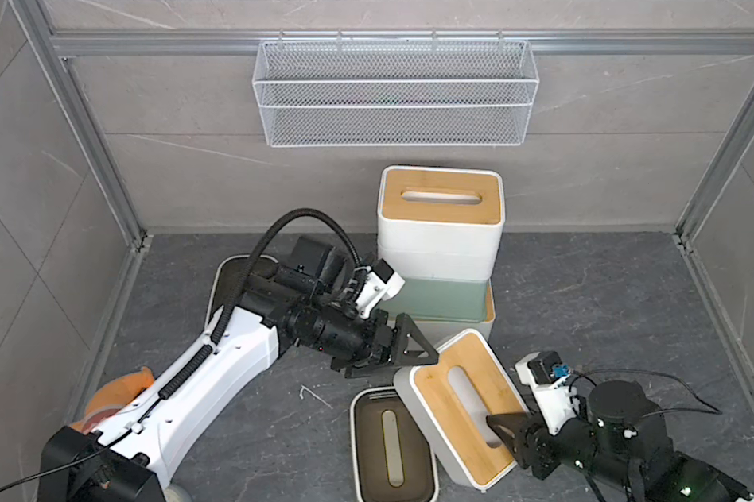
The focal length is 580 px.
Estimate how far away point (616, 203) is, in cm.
120.9
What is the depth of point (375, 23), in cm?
92.2
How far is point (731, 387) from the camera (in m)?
1.000
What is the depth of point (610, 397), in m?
0.606
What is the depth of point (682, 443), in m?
0.936
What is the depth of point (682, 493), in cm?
56.7
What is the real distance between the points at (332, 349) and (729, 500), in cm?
43.2
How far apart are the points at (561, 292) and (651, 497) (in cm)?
59.2
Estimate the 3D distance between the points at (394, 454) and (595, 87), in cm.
71.4
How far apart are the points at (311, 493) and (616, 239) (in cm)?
80.7
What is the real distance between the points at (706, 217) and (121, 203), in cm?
121.6
